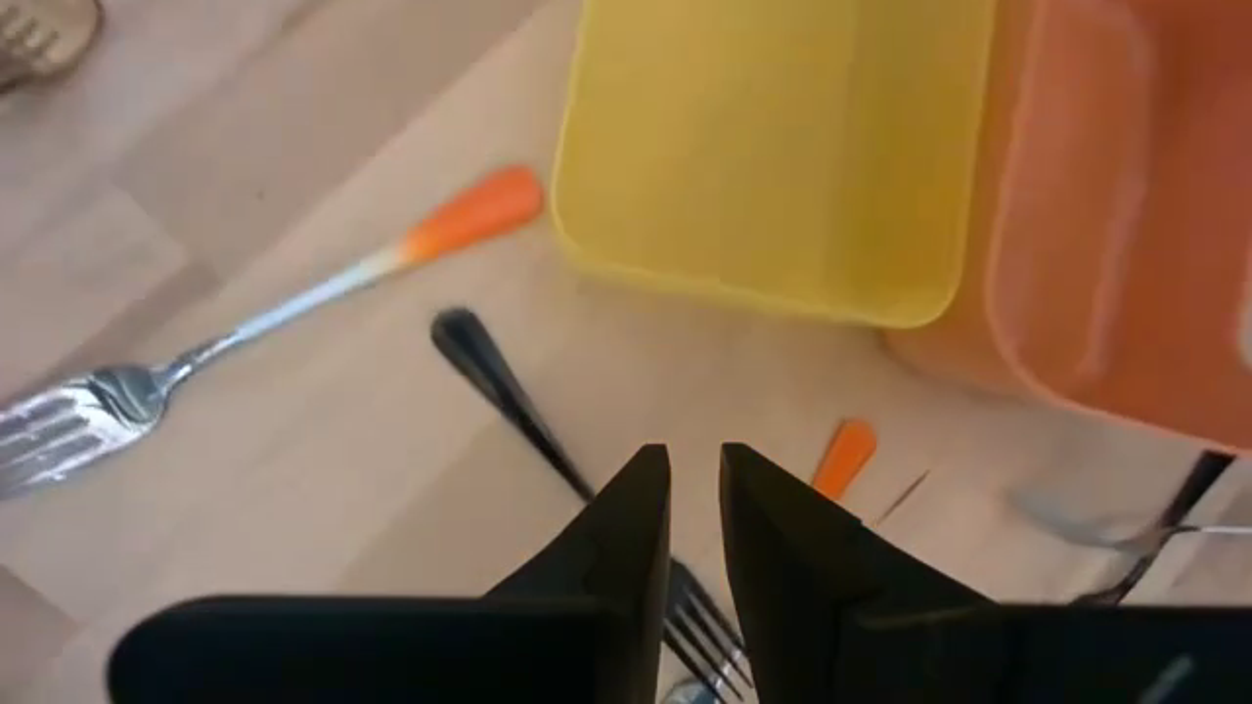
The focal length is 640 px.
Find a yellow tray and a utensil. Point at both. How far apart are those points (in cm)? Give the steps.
Yellow tray: pixel (763, 186), depth ≈ 25.0 cm
Utensil: pixel (98, 411), depth ≈ 20.1 cm
Offset across the image ≈ 23.9 cm
Depth offset = 25.0 − 20.1 = 4.9 cm
Straight-line distance = √(offset across the image² + depth offset²) = √(23.9² + 4.9²) = 24.4 cm
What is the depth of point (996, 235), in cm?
18.5
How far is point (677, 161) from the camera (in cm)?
24.2
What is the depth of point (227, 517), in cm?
21.1
